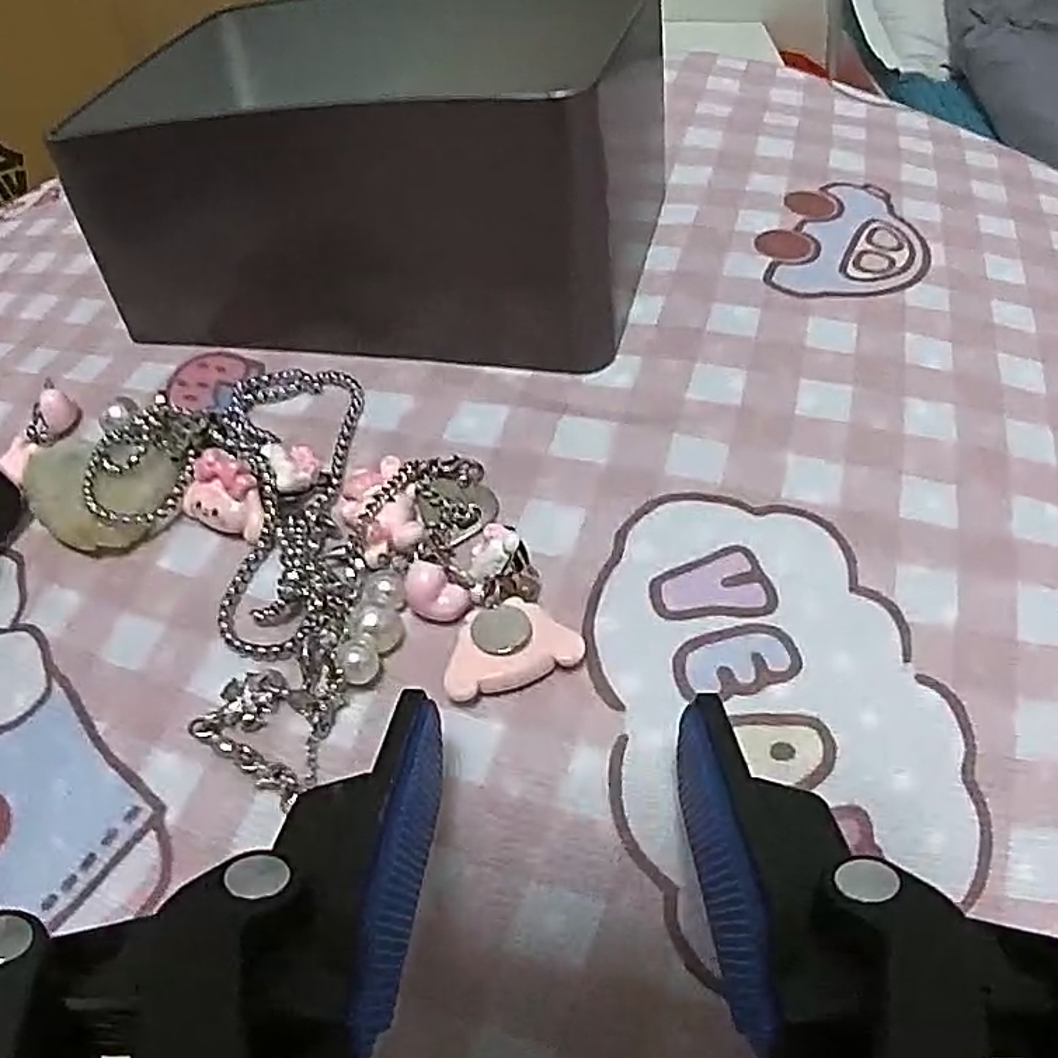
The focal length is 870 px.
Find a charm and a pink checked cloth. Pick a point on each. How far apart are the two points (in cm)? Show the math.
Charm: at (553, 648), depth: about 14.8 cm
Pink checked cloth: at (1029, 559), depth: about 15.1 cm
Gap in the image plane: about 9.4 cm
Depth gap = 15.1 - 14.8 = 0.3 cm
Total distance = sqrt(gap in the image plane^2 + depth gap^2) = sqrt(9.4^2 + 0.3^2) = 9.4 cm
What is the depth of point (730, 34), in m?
1.186
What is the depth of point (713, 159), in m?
0.261
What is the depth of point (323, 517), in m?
0.174
